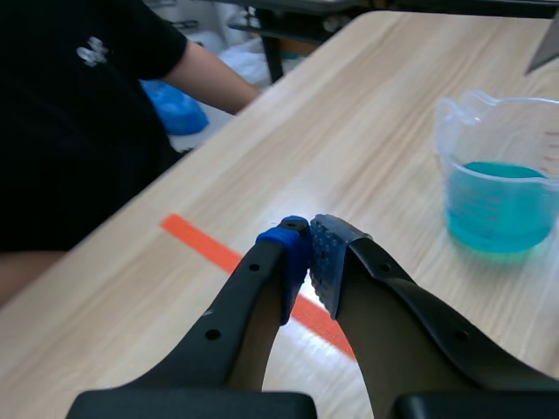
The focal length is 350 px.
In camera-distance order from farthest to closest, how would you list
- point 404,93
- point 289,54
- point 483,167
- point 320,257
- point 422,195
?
point 289,54 > point 404,93 > point 422,195 > point 483,167 > point 320,257

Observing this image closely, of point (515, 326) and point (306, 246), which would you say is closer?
point (306, 246)

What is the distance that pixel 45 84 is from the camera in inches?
15.72

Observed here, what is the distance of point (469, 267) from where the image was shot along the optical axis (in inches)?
10.42

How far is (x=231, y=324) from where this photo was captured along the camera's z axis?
0.213 feet

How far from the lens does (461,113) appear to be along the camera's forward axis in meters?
0.28

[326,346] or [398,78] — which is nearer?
[326,346]

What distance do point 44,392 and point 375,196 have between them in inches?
12.84

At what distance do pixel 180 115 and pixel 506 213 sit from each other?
72.53 inches

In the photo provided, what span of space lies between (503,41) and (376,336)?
544 millimetres

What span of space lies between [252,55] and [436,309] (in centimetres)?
233.2

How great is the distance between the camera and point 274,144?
0.42m

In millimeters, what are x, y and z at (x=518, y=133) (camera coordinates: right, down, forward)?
(183, -64, 263)

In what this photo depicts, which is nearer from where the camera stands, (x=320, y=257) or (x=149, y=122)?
(x=320, y=257)

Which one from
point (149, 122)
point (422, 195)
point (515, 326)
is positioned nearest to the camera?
point (515, 326)

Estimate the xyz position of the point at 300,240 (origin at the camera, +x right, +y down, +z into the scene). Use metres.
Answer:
(0.005, 0.007, 0.100)

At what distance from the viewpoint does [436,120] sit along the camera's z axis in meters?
0.38

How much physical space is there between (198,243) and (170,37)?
44.7 centimetres

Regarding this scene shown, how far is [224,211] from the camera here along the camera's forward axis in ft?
1.18

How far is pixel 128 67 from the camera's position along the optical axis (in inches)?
21.46

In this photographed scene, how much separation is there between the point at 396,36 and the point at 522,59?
7.29 inches

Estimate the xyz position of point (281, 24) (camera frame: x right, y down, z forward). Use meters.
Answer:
(-0.002, -0.592, 1.051)

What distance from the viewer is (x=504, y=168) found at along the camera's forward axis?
0.915ft
